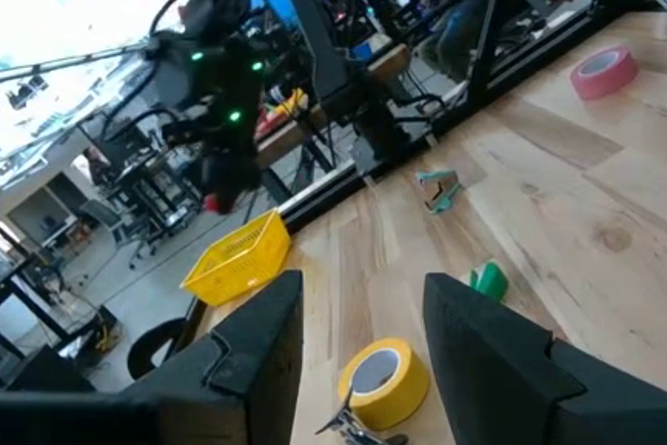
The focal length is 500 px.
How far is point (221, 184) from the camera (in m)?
0.524
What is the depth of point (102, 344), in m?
3.811
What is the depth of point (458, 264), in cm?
44.4
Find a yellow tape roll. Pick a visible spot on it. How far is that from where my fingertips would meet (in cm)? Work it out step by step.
Where the fingertips would meet: at (372, 305), depth ≈ 11.0 cm
Yellow tape roll: at (385, 371), depth ≈ 34.9 cm
Forward = object depth - fingertip depth = 34.9 - 11.0 = 23.9 cm
Right of the fingertips ≈ 3.2 cm
Down from the fingertips ≈ 8.9 cm
Total distance = sqrt(forward^2 + right^2 + down^2) = sqrt(23.9^2 + 3.2^2 + 8.9^2) = 25.7 cm
